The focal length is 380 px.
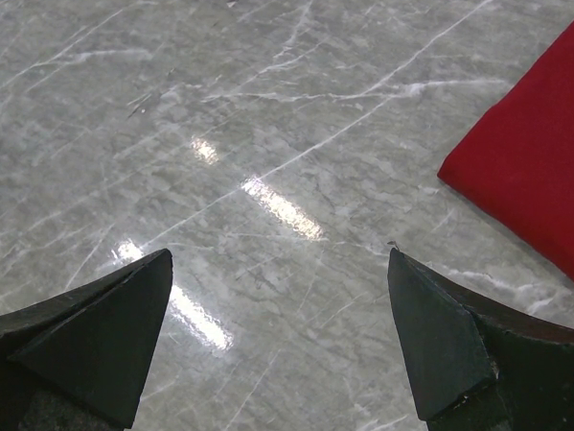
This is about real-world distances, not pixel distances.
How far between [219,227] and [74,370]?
10.68 inches

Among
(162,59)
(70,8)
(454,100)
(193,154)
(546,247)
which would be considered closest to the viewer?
(546,247)

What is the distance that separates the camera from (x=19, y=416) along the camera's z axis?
0.228ft

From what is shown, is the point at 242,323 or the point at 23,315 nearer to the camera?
the point at 23,315

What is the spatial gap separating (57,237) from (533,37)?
50.7 centimetres

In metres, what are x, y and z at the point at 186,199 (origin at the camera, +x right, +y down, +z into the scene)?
(-0.098, -0.016, 0.369)

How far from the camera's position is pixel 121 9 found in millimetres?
458

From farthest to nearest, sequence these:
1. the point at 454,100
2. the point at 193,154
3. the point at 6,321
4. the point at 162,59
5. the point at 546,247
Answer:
the point at 162,59, the point at 193,154, the point at 454,100, the point at 546,247, the point at 6,321

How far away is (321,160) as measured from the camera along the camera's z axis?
0.355 m

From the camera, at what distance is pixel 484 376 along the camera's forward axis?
7.3 centimetres

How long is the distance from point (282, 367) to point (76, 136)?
33.0 cm

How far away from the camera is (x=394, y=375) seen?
0.963 ft

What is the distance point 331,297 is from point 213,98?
237mm

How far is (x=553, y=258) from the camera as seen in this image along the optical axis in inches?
11.00

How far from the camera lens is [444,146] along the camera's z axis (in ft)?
1.106

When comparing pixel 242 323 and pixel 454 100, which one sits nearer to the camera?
pixel 242 323

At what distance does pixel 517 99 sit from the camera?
1.004ft

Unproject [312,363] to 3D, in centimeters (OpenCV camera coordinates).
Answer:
(2.1, 12.1, 30.7)

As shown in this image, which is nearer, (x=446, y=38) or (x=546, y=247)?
(x=546, y=247)

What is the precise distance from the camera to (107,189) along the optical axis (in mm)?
389

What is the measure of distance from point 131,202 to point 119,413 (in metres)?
0.303

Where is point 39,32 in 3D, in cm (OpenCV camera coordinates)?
(-31.3, -23.1, 47.3)

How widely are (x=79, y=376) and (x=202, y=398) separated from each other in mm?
257
